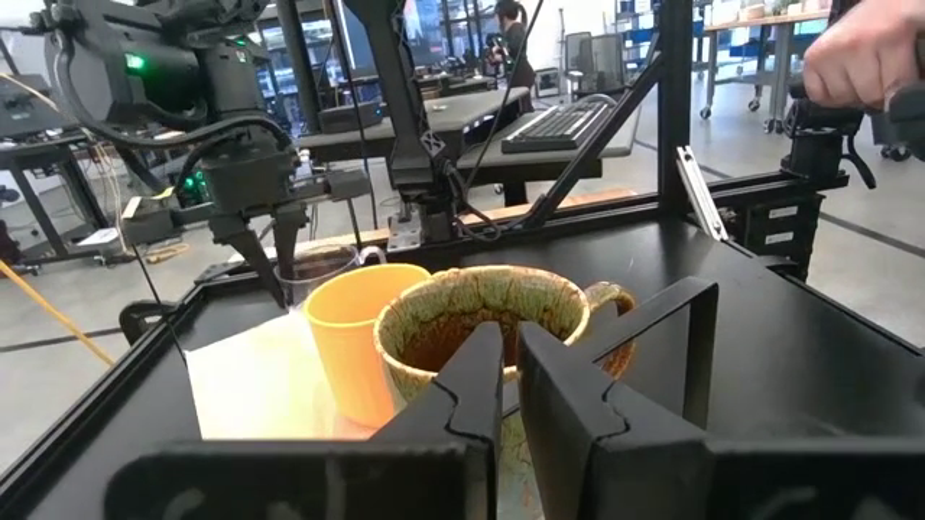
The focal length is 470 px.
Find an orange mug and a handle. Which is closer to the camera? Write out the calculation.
Orange mug: pixel (344, 304), depth ≈ 33.8 cm
Handle: pixel (604, 293), depth ≈ 25.0 cm
Comparison: 25.0 < 33.8
Closer to the camera: handle
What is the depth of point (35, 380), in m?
2.218
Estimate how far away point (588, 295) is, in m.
0.251
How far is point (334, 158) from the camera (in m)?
1.098
